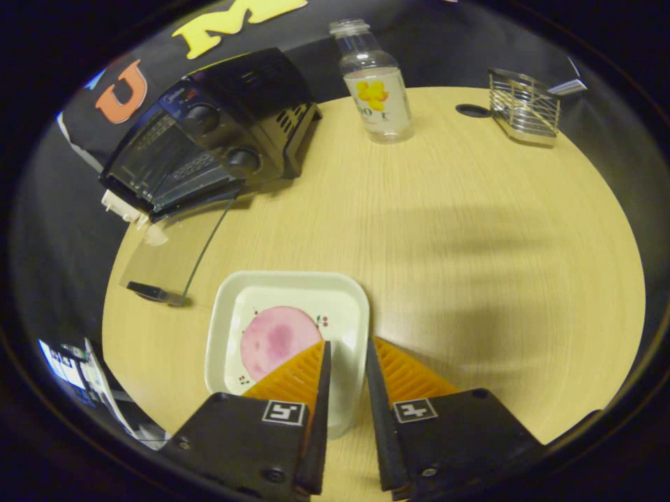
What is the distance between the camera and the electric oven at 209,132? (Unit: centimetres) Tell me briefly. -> The distance between the lens and the electric oven at 209,132 is 15.9 cm.
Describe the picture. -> A gripper reaches toward a pale tray holding a round pink item on a light wooden table, with an open black toaster oven, a clear bottle and a wire basket further back.
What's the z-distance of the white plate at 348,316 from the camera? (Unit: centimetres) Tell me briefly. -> In camera coordinates, the white plate at 348,316 has a depth of 15.2 cm.
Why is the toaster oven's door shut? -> The toaster oven's door isn't shut; it is open.
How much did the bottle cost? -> I can't tell the bottle's price from the photo.
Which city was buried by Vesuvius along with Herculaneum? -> Pompeii
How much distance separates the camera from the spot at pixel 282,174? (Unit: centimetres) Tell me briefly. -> From the lens, the spot at pixel 282,174 is about 22.4 cm away.
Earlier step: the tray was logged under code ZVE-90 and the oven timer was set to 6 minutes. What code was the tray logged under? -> The tray was logged under code ZVE-90.
